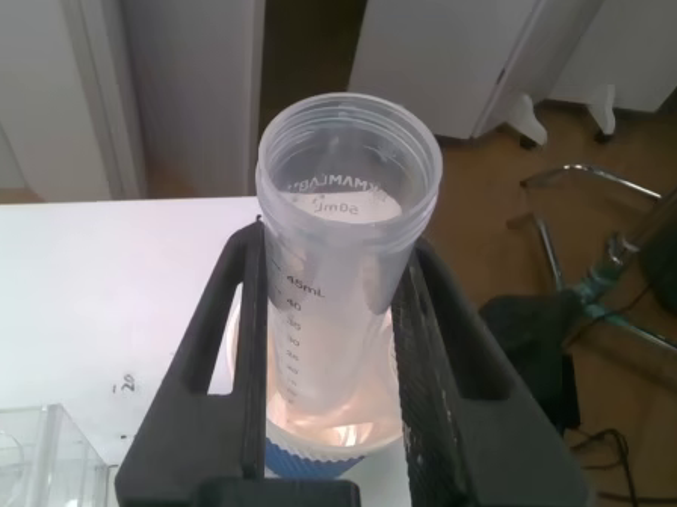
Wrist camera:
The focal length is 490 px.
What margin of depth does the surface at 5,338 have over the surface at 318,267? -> About 5.6 in
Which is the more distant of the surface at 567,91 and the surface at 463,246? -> The surface at 567,91
